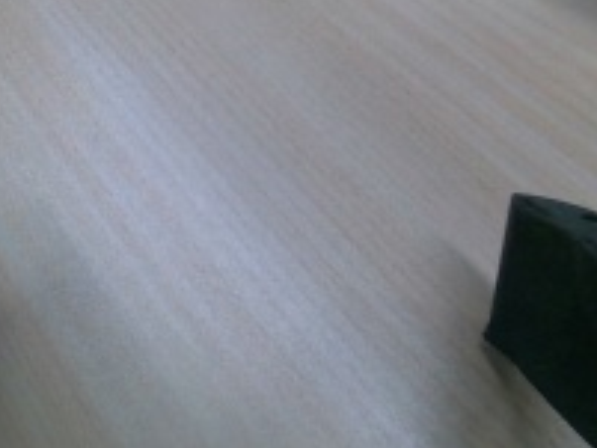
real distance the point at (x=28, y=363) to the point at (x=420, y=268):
0.06 metres
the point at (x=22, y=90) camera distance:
0.12 metres
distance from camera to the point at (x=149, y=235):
0.11 metres
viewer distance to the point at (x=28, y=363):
0.09 metres
